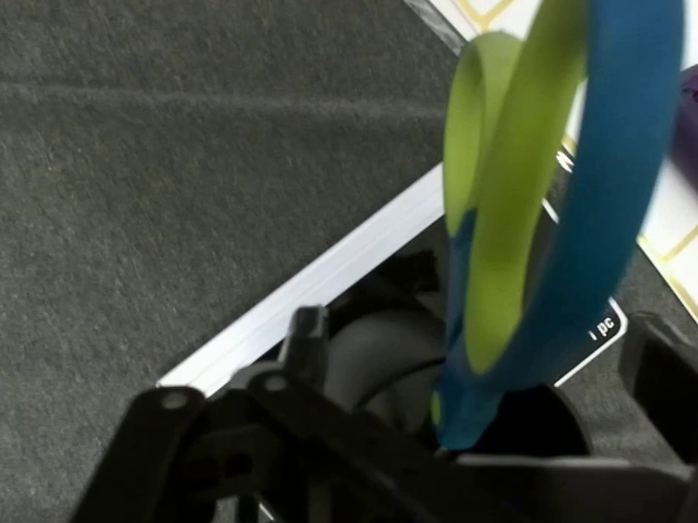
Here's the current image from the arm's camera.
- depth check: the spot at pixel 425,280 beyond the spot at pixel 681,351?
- yes
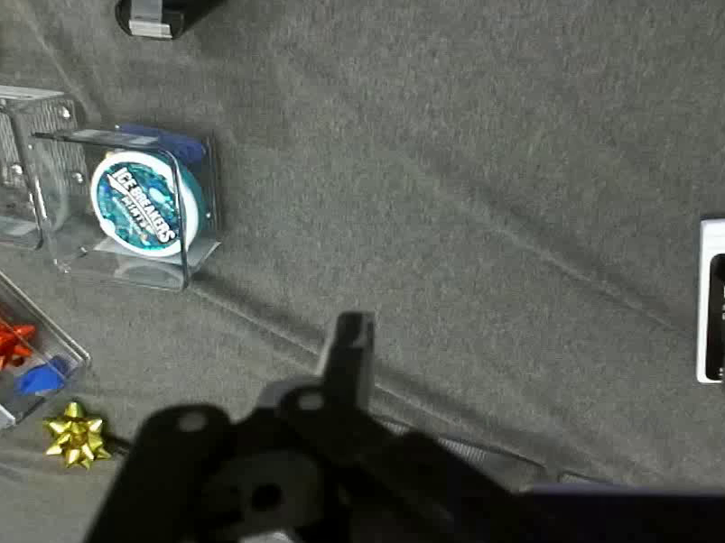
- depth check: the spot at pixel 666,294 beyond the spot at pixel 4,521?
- no
